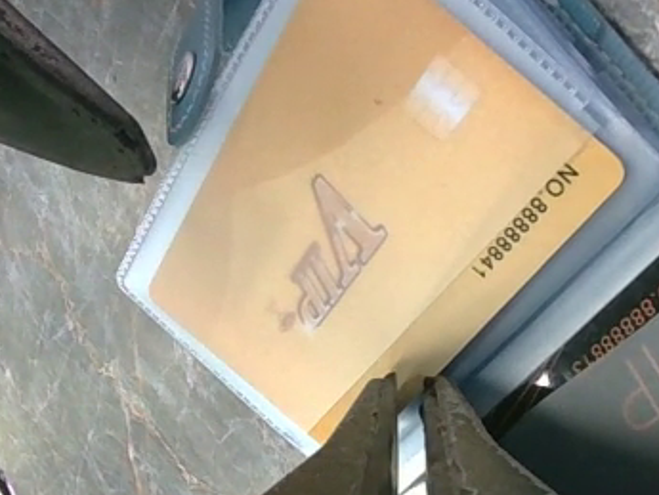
I need to know: is the spot at pixel (186, 379) nearer the camera than the spot at pixel (602, 153) is?
A) No B) Yes
Answer: A) No
Depth comparison between the spot at pixel (109, 457) and the spot at pixel (312, 474): which is farther?
A) the spot at pixel (109, 457) B) the spot at pixel (312, 474)
Answer: A) the spot at pixel (109, 457)
Quick one: depth of the spot at pixel (184, 476)?
A) 0.220 m B) 0.417 m C) 0.117 m
Answer: A) 0.220 m
Distance, the spot at pixel (602, 153) to the spot at pixel (157, 398)?
A) 0.150 m B) 0.222 m
Answer: A) 0.150 m
Estimate the distance between the camera and the spot at pixel (157, 398).
A) 0.483 m B) 0.106 m C) 0.227 m D) 0.050 m
Answer: C) 0.227 m
